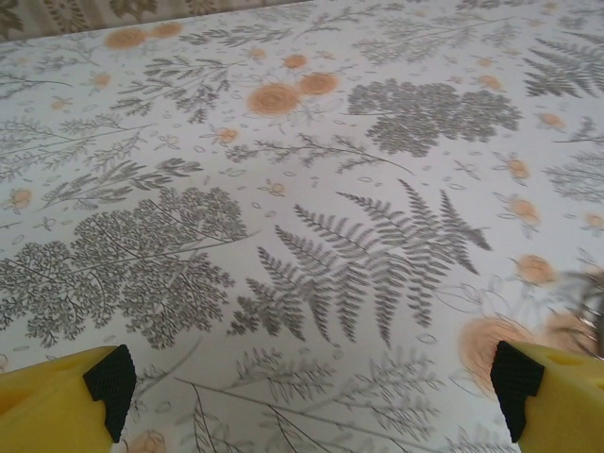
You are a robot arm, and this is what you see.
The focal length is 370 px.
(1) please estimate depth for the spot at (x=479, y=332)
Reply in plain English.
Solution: About 188 mm.
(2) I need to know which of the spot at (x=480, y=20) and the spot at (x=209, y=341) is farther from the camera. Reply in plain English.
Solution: Looks like the spot at (x=480, y=20).
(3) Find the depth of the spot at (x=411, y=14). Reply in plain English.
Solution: About 366 mm.
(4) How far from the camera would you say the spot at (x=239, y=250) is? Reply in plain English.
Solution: It's 220 mm away.
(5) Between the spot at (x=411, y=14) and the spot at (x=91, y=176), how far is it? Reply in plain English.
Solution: Approximately 331 mm.
